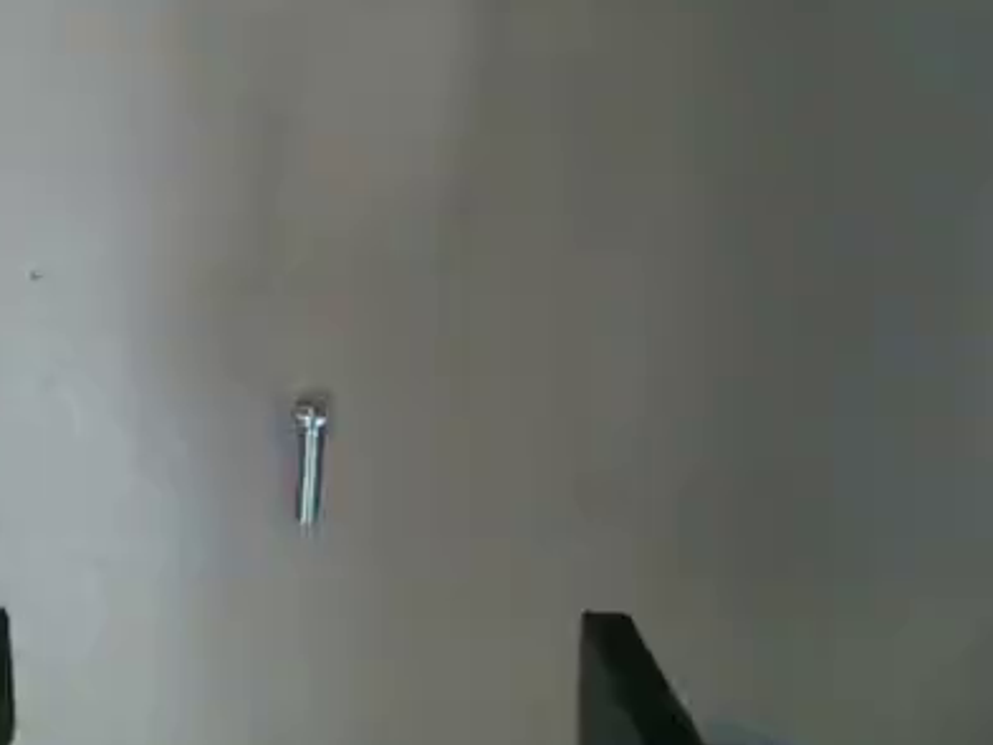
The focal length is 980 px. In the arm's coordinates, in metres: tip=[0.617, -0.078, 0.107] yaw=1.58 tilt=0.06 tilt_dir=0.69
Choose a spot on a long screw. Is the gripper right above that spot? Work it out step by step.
Long screw: pixel (306, 460)
Spot straight below the gripper: (314, 429)
Offset right in the image ~ -0.003 m
Offset up in the image ~ -0.009 m
Image right, in the arm's axes = (cos(yaw), sin(yaw)) = (cos(1.58), sin(1.58)) = (-0.009, 1.000)
Image up, in the arm's axes = (-sin(yaw), cos(yaw)) = (-1.000, -0.009)
Move = offset right * image right + offset up * image up = -0.003 * (-0.009, 1.000) + (-0.009) * (-1.000, -0.009) = (0.009, -0.003) m
New position = tip + move = (0.617, -0.078) + (0.009, -0.003) = (0.626, -0.081) m
Distance to move = sqrt(0.009**2 + (-0.003)**2) = 0.009 m
Lined up (within 0.02 m)? 0.009 < 0.02, so yes
